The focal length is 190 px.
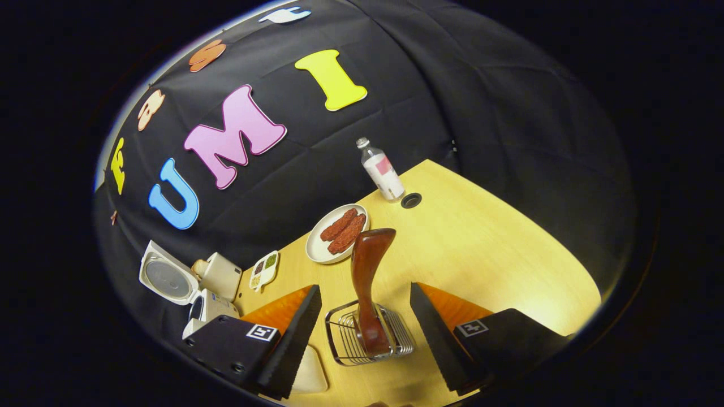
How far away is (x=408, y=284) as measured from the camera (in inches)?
10.30

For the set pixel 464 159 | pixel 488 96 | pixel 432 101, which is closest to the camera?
pixel 488 96

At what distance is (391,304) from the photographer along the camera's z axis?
0.25 meters

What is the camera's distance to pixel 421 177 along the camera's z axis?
1.588 ft

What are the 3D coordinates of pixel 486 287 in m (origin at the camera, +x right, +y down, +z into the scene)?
(0.170, 0.124, 0.184)

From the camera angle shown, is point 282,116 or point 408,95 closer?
point 282,116

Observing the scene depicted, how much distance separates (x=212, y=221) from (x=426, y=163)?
86.7 centimetres

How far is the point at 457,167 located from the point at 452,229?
625 mm

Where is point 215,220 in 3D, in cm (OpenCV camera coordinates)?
(-62.1, 6.1, 57.7)

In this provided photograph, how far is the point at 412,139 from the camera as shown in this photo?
660 millimetres

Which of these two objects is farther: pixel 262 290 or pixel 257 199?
pixel 257 199

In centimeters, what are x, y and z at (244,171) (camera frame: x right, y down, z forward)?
(-42.8, -14.8, 54.0)

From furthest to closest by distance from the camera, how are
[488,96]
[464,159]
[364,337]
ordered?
[464,159], [488,96], [364,337]

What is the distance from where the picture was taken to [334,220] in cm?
53.7

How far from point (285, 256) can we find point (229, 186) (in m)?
0.37

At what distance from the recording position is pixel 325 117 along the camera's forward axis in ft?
1.78

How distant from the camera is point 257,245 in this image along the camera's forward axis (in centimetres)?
68.4

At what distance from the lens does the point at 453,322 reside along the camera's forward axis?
0.07 m

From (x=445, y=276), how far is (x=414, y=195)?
0.25 m

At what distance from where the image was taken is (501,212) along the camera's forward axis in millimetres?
256

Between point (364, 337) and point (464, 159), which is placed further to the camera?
point (464, 159)

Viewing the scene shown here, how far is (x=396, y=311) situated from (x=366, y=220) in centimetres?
24.7

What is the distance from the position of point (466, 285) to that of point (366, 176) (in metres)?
0.56
